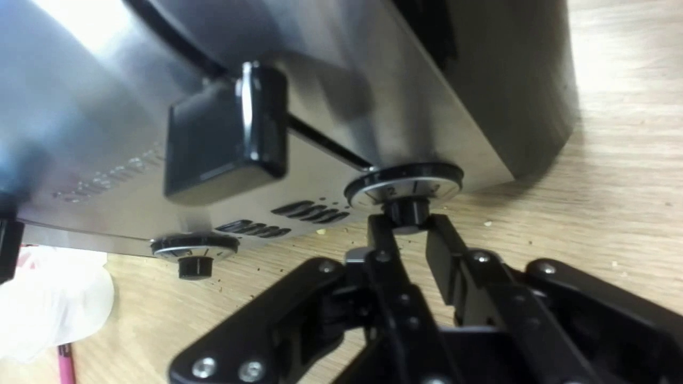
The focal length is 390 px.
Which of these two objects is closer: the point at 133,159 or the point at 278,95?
the point at 278,95

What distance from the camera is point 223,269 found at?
0.291m

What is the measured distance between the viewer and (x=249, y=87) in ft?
0.257

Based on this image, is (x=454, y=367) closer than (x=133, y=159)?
Yes

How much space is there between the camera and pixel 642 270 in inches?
6.28

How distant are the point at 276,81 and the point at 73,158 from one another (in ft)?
0.247

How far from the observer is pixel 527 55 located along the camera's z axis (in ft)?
0.331

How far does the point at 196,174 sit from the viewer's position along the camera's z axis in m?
0.080

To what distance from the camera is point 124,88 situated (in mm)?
88

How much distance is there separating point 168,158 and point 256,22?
0.036 m

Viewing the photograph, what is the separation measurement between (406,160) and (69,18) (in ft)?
0.326

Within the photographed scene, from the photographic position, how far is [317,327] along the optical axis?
0.121 meters

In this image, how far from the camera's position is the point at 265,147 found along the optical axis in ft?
0.247

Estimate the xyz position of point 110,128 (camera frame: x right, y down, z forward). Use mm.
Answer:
(-60, -17, 102)

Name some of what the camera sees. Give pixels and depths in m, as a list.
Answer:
- round black-rimmed silver dial [404, 186]: 0.143 m
- small black knob [406, 210]: 0.154 m

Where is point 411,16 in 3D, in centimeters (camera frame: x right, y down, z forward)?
(1.4, -3.5, 7.6)

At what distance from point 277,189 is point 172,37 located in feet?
0.281

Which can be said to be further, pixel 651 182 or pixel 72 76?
pixel 651 182
